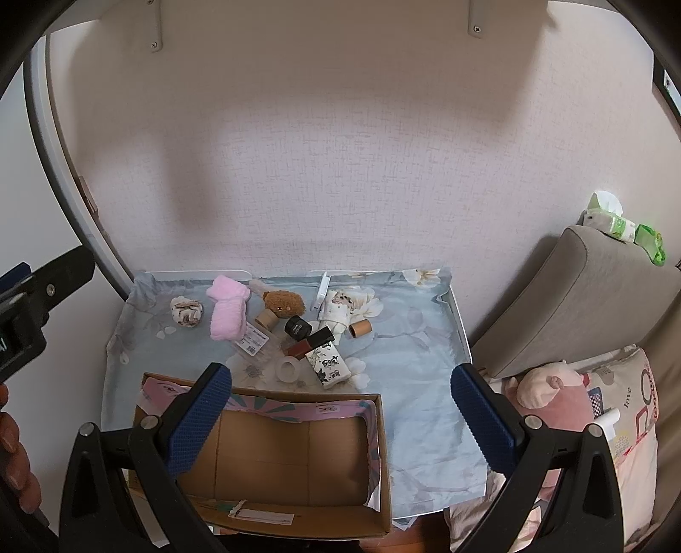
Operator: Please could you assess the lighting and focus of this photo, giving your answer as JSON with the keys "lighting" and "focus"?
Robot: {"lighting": "indoor, with soft shadows on the wall", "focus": "mostly clear"}
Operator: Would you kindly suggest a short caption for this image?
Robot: Small items and an open box on a table
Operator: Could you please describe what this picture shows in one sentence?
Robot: A gripper camera looks down on a table with a pale blue floral cloth, where small items such as a pink cloth bundle and a brown fuzzy object lie behind an open cardboard box, with a grey cushioned backrest and a pink plush toy off to the right.
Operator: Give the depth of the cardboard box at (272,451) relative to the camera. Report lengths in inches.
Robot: Approx. 11.9 inches
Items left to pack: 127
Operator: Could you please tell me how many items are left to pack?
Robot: 127 items
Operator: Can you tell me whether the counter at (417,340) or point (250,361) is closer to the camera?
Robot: Point (250,361)
